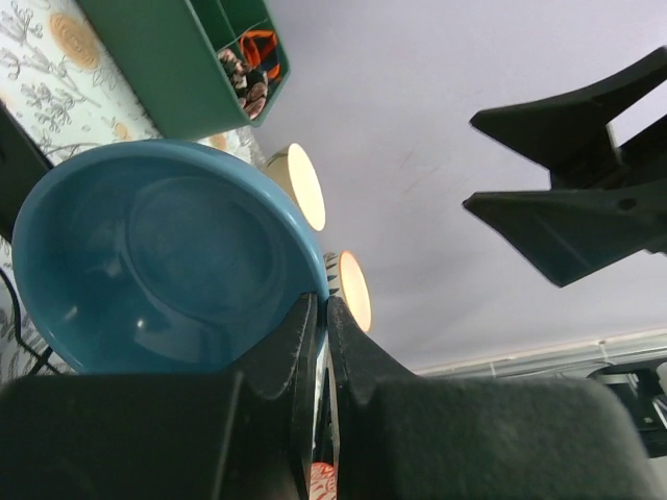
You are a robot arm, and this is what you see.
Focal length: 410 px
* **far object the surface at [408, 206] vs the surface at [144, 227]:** The surface at [408, 206]
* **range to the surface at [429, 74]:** 0.545 m
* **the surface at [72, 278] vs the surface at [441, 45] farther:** The surface at [441, 45]
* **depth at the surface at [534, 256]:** 0.254 m
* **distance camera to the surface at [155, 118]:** 0.347 m
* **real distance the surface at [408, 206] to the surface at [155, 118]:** 0.421 m
